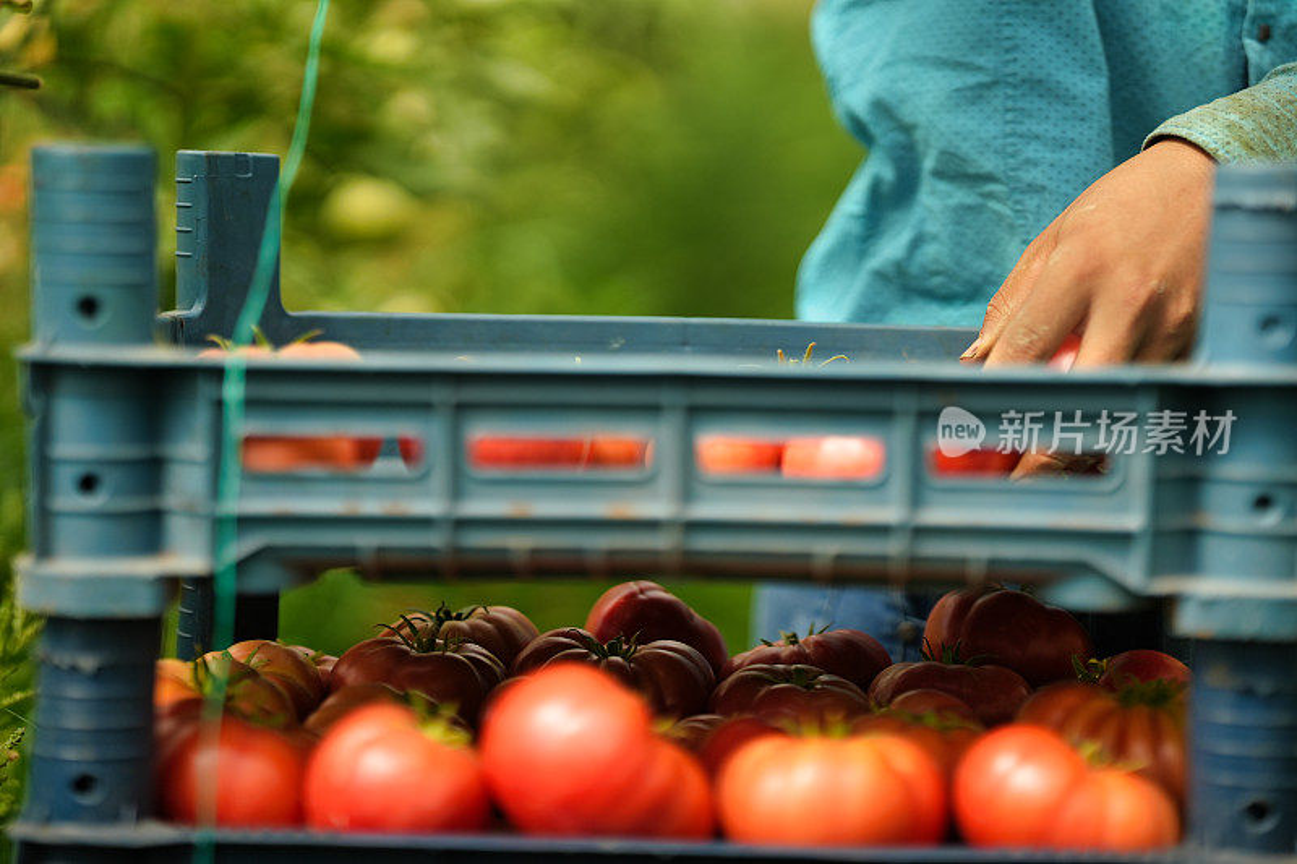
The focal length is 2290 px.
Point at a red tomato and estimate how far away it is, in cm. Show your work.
Location: (832, 791)
Endpoints: (717, 790), (945, 796)
Apparent size = √((945 - 717)² + (796 - 790)²) = 228 px
Actual size ≈ 9.3 cm
Depth = focal length × actual size / apparent size = 2290 × 9.3 / 228 = 93.4 cm
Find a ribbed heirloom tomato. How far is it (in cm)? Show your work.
Location: (587, 761)
Endpoints: (487, 714), (712, 817)
Apparent size = √((712 - 487)² + (817 - 714)²) = 247 px
Actual size ≈ 10.0 cm
Depth = focal length × actual size / apparent size = 2290 × 10.0 / 247 = 92.7 cm
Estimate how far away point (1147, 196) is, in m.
1.106
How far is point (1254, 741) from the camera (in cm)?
90.9
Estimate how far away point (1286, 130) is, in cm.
122.7
